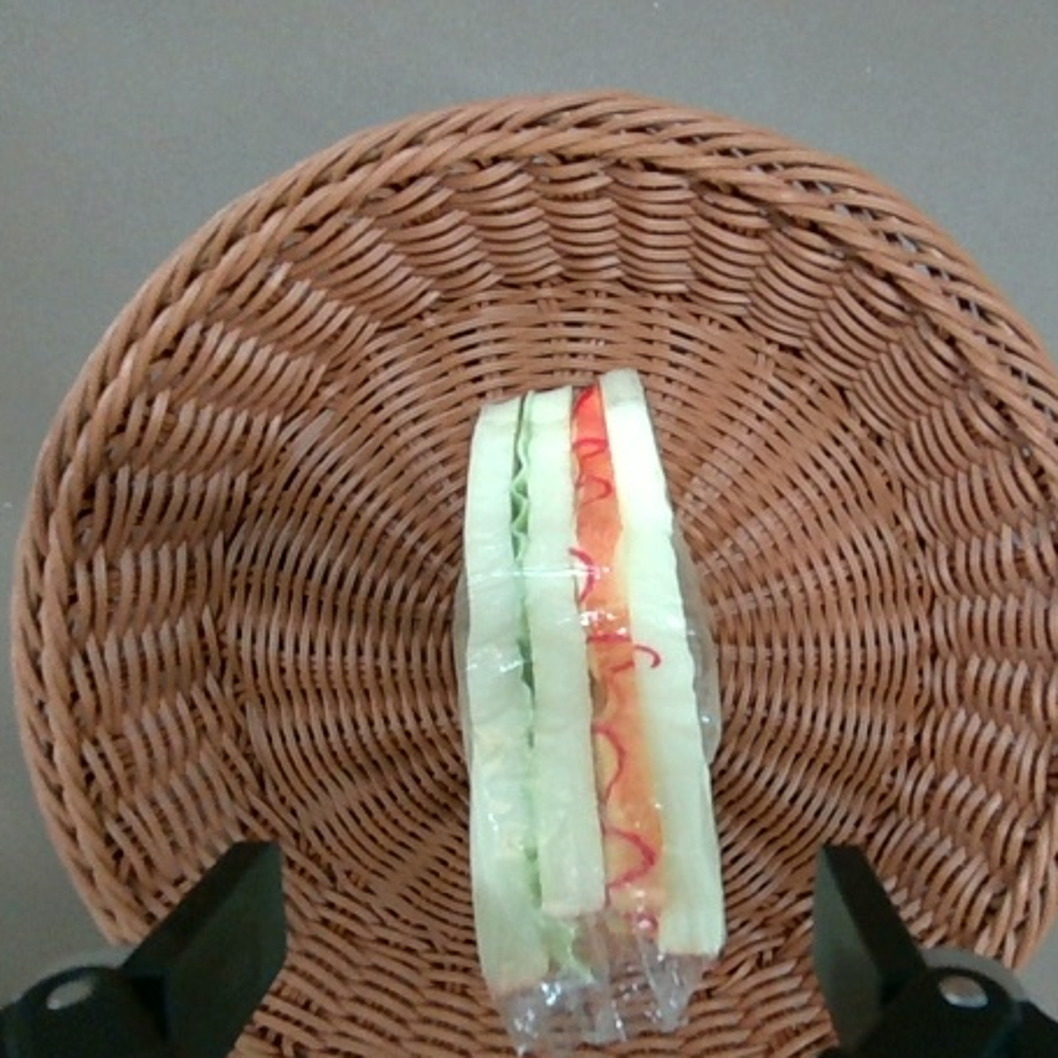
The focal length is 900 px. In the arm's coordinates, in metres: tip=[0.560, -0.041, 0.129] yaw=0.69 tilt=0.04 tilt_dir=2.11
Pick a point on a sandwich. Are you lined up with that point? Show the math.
Sandwich: at (580, 698)
Going straight down, the gripper lands at: (557, 847)
Gap right in the picture: about 0.003 m
Gap up in the picture: about 0.023 m
Picture right, in the arm's axes = (cos(yaw), sin(yaw)) = (cos(0.69), sin(0.69)) = (0.771, 0.637)
Picture up, in the arm's axes = (-sin(yaw), cos(yaw)) = (-0.637, 0.771)
Move = gap right * picture right + gap up * picture up = 0.003 * (0.771, 0.637) + 0.023 * (-0.637, 0.771) = (-0.012, 0.020) m
New position = tip + move = (0.560, -0.041) + (-0.012, 0.020) = (0.548, -0.021) m
Length of the move = sqrt((-0.012)^2 + 0.020^2) = 0.023 m
Lined up (within 0.02 m)? 0.023 >= 0.02, so no
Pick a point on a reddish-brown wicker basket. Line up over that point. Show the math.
Reddish-brown wicker basket: at (175, 582)
Going straight down, the gripper lands at: (557, 847)
Gap right in the picture: about -0.116 m
Gap up in the picture: about 0.037 m
Picture right, in the arm's axes = (cos(yaw), sin(yaw)) = (cos(0.69), sin(0.69)) = (0.771, 0.637)
Picture up, in the arm's axes = (-sin(yaw), cos(yaw)) = (-0.637, 0.771)
Move = gap right * picture right + gap up * picture up = -0.116 * (0.771, 0.637) + 0.037 * (-0.637, 0.771) = (-0.113, -0.045) m
New position = tip + move = (0.560, -0.041) + (-0.113, -0.045) = (0.447, -0.086) m
Length of the move = sqrt((-0.113)^2 + (-0.045)^2) = 0.122 m
Lined up before the move (within 0.02 m)? 0.122 >= 0.02, so no
